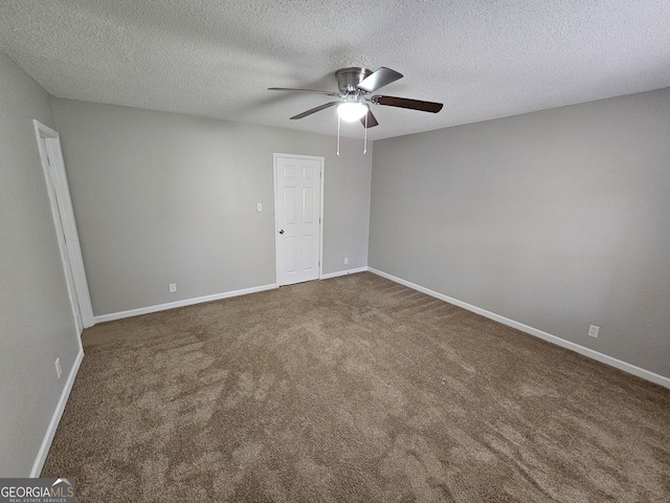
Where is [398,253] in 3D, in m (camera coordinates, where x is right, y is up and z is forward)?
(1.09, -0.03, 4.73)

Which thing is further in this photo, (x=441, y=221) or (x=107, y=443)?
(x=441, y=221)

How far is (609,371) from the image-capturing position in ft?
8.34

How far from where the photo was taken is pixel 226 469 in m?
1.60

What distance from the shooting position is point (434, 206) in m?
4.05

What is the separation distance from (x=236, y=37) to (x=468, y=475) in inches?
113

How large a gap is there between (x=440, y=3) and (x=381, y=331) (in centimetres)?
282

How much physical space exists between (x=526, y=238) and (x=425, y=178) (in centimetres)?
160

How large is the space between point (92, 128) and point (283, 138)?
2145mm

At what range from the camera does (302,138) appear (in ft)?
13.7

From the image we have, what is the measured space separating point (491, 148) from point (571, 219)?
1.18m

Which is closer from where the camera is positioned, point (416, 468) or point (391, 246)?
point (416, 468)

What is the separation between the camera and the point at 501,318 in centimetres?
343

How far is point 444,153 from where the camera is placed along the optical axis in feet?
12.5

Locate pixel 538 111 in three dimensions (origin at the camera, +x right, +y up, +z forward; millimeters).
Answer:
(2135, 1465, 2881)

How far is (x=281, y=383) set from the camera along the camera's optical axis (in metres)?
2.32

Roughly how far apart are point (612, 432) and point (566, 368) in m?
0.74

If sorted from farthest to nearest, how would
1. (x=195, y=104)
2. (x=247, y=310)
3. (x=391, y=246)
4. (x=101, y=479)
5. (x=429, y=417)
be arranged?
(x=391, y=246) > (x=247, y=310) > (x=195, y=104) > (x=429, y=417) > (x=101, y=479)

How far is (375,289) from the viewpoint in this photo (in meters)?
4.46

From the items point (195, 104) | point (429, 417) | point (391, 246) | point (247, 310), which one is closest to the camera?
point (429, 417)

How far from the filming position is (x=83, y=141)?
287 centimetres

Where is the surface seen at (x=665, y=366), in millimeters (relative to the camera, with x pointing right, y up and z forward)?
(2831, -983, 2355)

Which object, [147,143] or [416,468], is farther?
[147,143]
